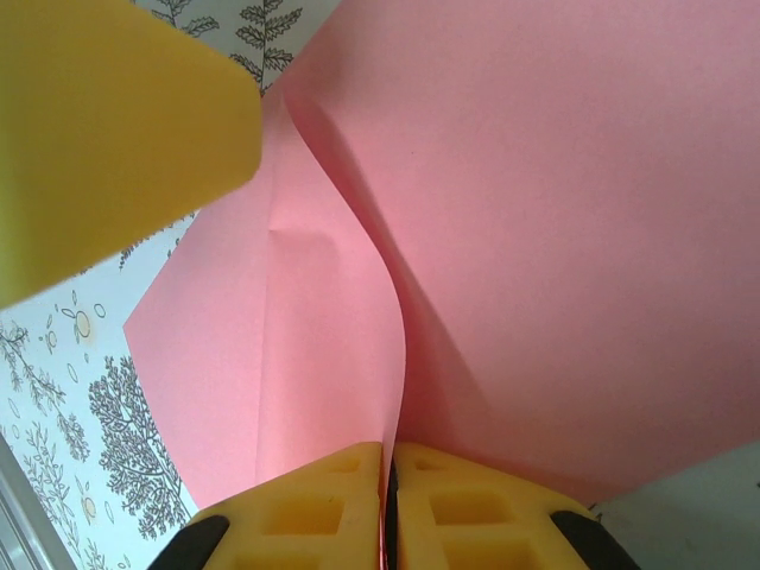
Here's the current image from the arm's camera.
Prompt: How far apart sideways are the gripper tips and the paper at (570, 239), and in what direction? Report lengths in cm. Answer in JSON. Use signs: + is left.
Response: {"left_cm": -2.7}

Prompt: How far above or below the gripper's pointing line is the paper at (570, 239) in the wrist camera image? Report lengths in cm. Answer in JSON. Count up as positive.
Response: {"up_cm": 4.8}

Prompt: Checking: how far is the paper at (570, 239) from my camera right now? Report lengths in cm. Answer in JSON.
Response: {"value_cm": 7.0}

